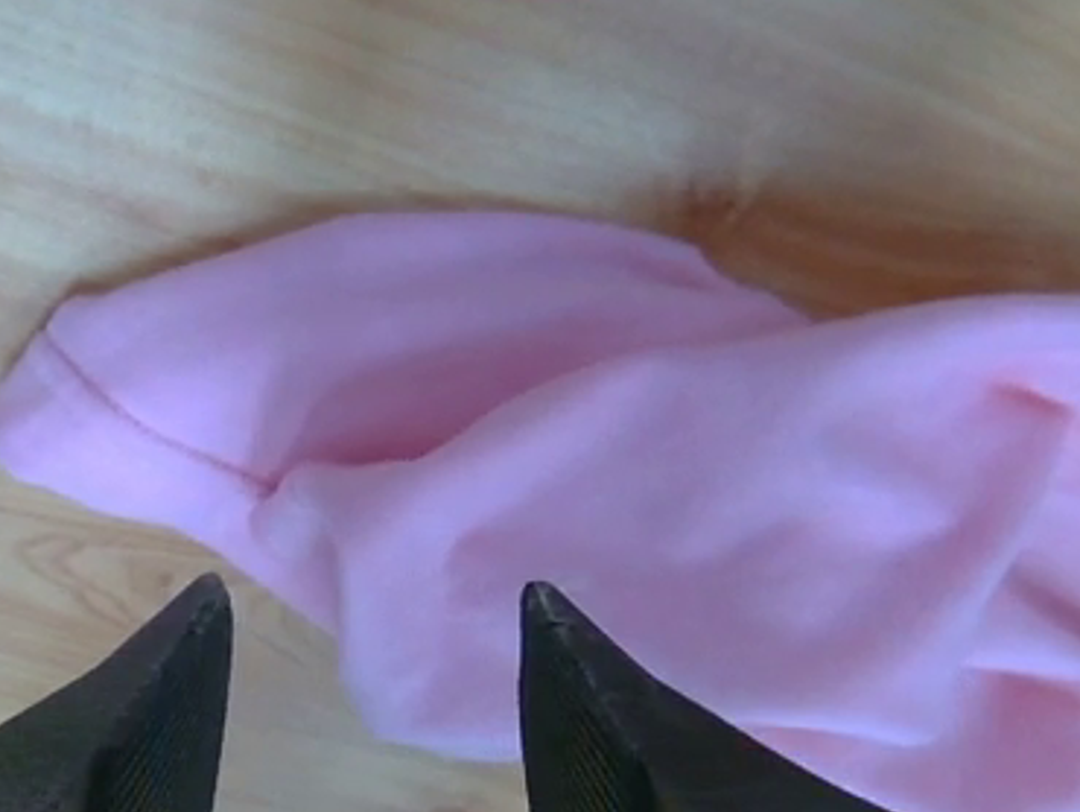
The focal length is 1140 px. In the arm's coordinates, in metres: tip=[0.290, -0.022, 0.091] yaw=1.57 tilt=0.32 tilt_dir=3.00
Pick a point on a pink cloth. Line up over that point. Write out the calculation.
Pink cloth: pixel (961, 550)
Where the gripper would land: (358, 346)
Offset right in the image ~ 0.112 m
Offset up in the image ~ -0.030 m
Image right, in the arm's axes = (cos(yaw), sin(yaw)) = (cos(1.57), sin(1.57)) = (0.001, 1.000)
Image up, in the arm's axes = (-sin(yaw), cos(yaw)) = (-1.000, 0.001)
Move = offset right * image right + offset up * image up = 0.112 * (0.001, 1.000) + (-0.030) * (-1.000, 0.001) = (0.030, 0.112) m
New position = tip + move = (0.290, -0.022) + (0.030, 0.112) = (0.320, 0.090) m
Distance to move = sqrt(0.030**2 + 0.112**2) = 0.116 m
Lined up before moving (within 0.02 m)? 0.116 >= 0.02, so no
